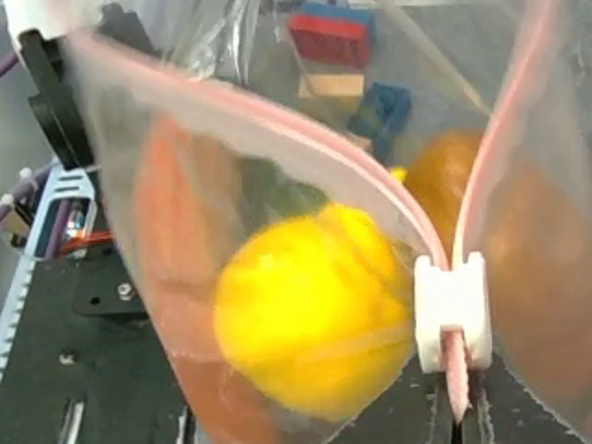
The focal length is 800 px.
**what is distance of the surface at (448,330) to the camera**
I'd say 11.6 centimetres.

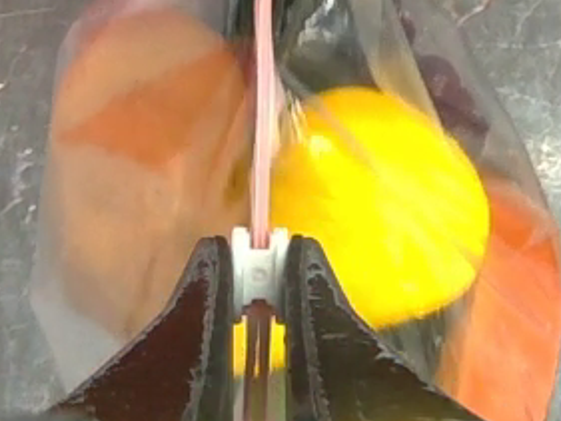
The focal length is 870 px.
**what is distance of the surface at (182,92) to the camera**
I'd say 19.6 centimetres.

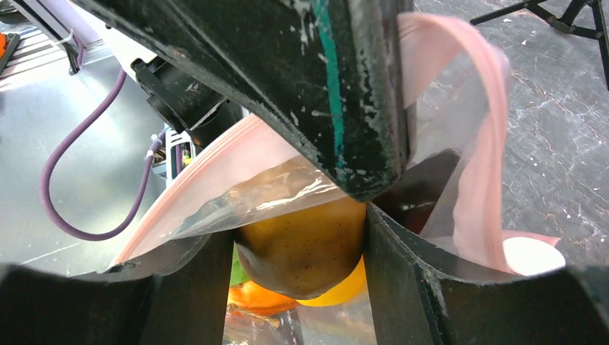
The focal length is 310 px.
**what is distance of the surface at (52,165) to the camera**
I'd say 27.5 centimetres.

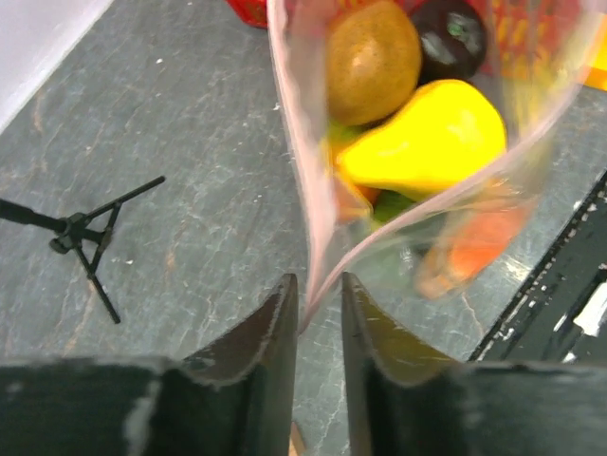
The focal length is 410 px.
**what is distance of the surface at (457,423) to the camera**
I'd say 3.0 centimetres.

